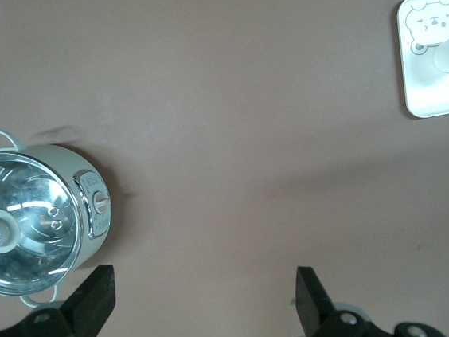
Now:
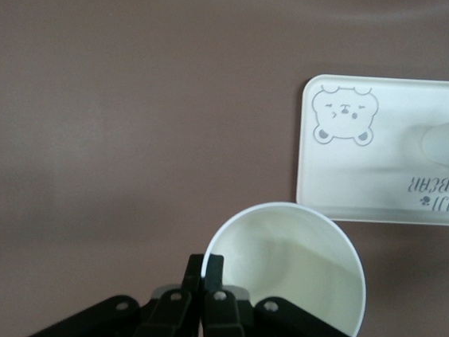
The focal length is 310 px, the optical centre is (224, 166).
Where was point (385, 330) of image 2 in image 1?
out of view
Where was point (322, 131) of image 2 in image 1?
[417, 44]
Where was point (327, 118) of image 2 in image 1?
[420, 32]
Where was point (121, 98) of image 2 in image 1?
[248, 56]
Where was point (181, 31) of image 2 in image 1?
out of view
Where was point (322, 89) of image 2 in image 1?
[412, 8]
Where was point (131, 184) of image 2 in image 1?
[270, 124]
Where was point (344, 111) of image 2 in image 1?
[434, 22]
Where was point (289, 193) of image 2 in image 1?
[399, 101]
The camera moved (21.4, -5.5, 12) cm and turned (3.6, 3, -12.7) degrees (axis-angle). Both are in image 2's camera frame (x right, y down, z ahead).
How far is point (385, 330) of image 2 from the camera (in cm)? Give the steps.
In image 1: out of view, so can't triangulate
Depth by eye ≈ 49.7 cm
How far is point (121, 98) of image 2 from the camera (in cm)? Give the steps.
In image 1: (248, 56)
Lens distortion: small
Without the rotation = (248, 56) rotated by (-3.6, -3, 12.7) degrees = (252, 84)
Shift in x = 252 - 121 = 131 px
Pixels from centre = 252 - 224 = 28 px
Depth = (focal length * move right - pixels from centre * move ahead) / shift = (310 * 21.4 - 28 * 12) / 131 = (6634 - 336) / 131 = 6298 / 131 = 48.1 cm
